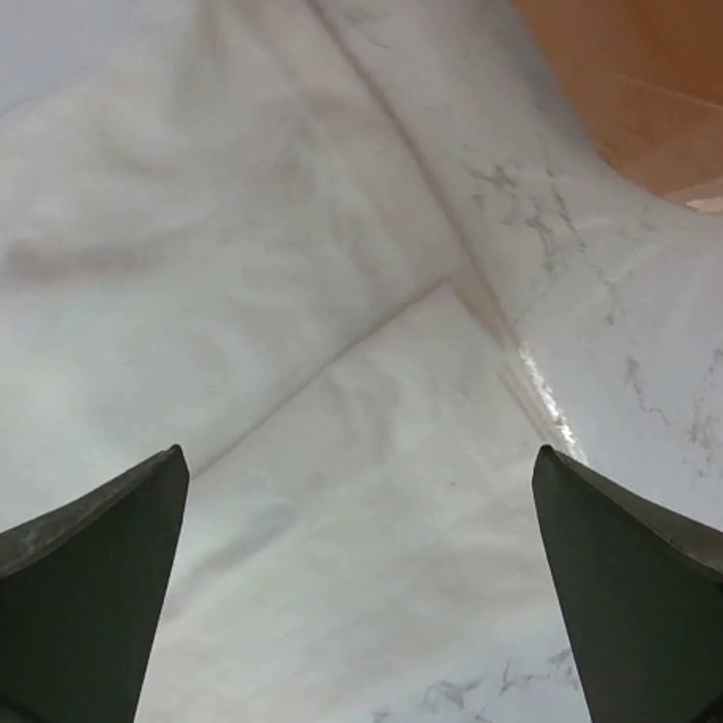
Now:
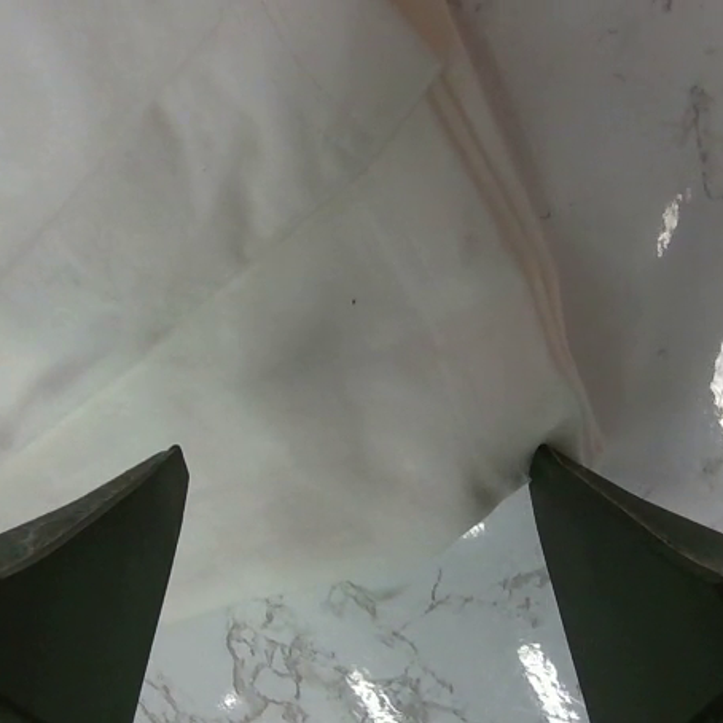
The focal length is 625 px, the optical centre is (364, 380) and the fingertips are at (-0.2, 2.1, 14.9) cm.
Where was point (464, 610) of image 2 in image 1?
[527, 687]
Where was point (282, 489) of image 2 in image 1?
[399, 618]
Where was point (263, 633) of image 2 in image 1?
out of view
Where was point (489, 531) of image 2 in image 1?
[541, 622]
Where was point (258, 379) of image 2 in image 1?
[384, 540]
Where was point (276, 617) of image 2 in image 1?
out of view
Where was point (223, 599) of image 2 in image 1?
[340, 719]
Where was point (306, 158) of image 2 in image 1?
[430, 402]
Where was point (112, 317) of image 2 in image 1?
[279, 507]
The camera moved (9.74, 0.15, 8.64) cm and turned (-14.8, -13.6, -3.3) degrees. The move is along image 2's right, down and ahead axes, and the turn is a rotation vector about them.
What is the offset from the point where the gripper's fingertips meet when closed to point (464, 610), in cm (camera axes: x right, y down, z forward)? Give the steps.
In image 1: (527, 687)
Lens distortion: small
With the camera's turn undone = (527, 687) rotated by (14.8, 13.6, 3.3) degrees = (662, 535)
Parallax in x = 662 − 464 = 198 px
Pixels from centre = 662 − 364 = 298 px
Depth = (focal length × move right − pixels from centre × move ahead) ÷ parallax = (625 × 9.74 − 298 × 8.64) ÷ 198 = (6087.5 − 2574.72) ÷ 198 = 3512.78 ÷ 198 = 17.7 cm
Right of the camera = (x − centre x) × depth ÷ focal length = (464 − 364) × 17.7 ÷ 625 = 2.8 cm
Down from the camera = (y − centre y) × depth ÷ focal length = (610 − 380) × 17.7 ÷ 625 = 6.5 cm
Offset = (right, down, depth) − fingertips = (2.8, 6.5, 17.7) − (-0.2, 2.1, 14.9) = (3.0, 4.4, 2.8) cm
If I closed now, would that point be between the fingertips? no
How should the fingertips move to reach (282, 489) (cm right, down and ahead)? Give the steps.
In image 1: (399, 618)
Lens distortion: small
With the camera's turn undone = (399, 618) rotated by (14.8, 13.6, 3.3) degrees = (537, 457)
Parallax in x = 537 − 282 = 255 px
Pixels from centre = 537 − 364 = 173 px
Depth = (focal length × move right − pixels from centre × move ahead) ÷ parallax = (625 × 9.74 − 173 × 8.64) ÷ 255 = (6087.5 − 1494.72) ÷ 255 = 4592.78 ÷ 255 = 18.0 cm
Right of the camera = (x − centre x) × depth ÷ focal length = (282 − 364) × 18.0 ÷ 625 = -2.4 cm
Down from the camera = (y − centre y) × depth ÷ focal length = (489 − 380) × 18.0 ÷ 625 = 3.1 cm
Offset = (right, down, depth) − fingertips = (-2.4, 3.1, 18.0) − (-0.2, 2.1, 14.9) = (-2.2, 1.0, 3.1) cm
If I closed now, would that point be between the fingertips? no
